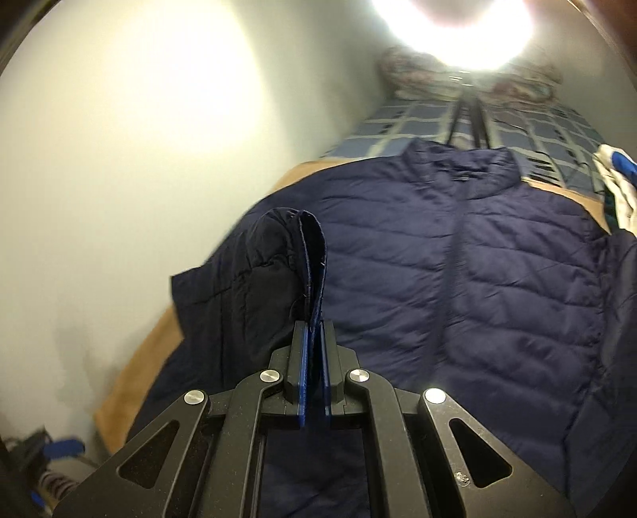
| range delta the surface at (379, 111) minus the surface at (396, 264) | 513 millimeters. |
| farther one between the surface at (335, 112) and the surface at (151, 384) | The surface at (335, 112). |
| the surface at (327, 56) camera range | 525 millimeters. |
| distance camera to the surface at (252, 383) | 71 millimeters. |
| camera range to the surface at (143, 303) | 352 millimeters. |
